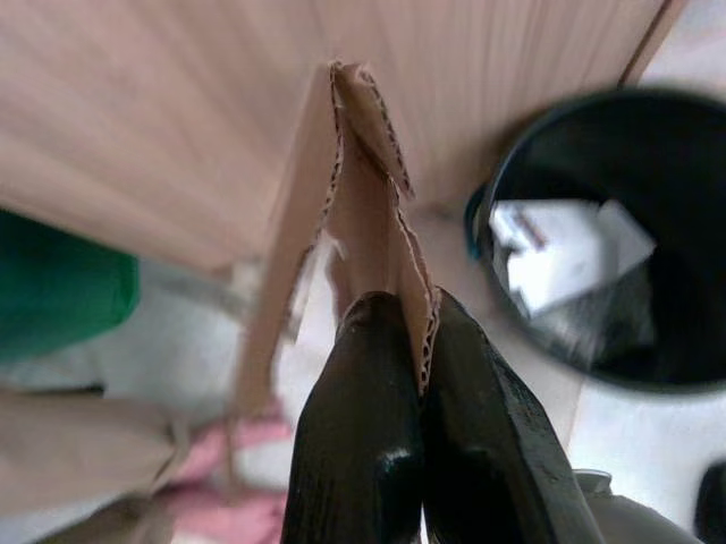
What is the distance between the camera and point x=515, y=110? Answer in cm.
Roughly 48.9 cm
i need the depth for point x=576, y=303
Answer in cm.
Roughly 55.5 cm
Which sits further from the lens, point x=321, y=385 or point x=90, y=465?
Point x=90, y=465
